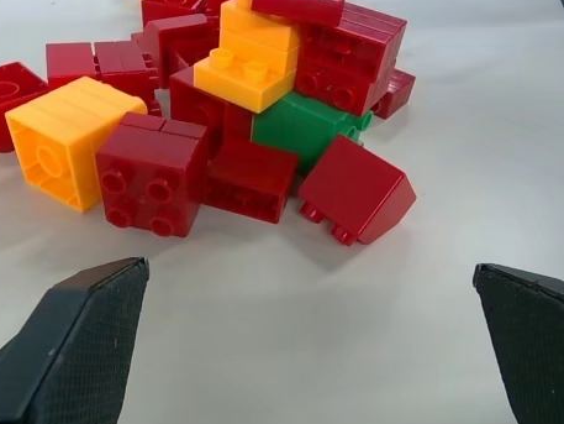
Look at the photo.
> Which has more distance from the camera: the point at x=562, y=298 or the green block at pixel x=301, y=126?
The green block at pixel x=301, y=126.
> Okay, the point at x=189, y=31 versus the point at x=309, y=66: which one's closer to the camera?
The point at x=309, y=66.
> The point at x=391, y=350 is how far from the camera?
14.5 centimeters.
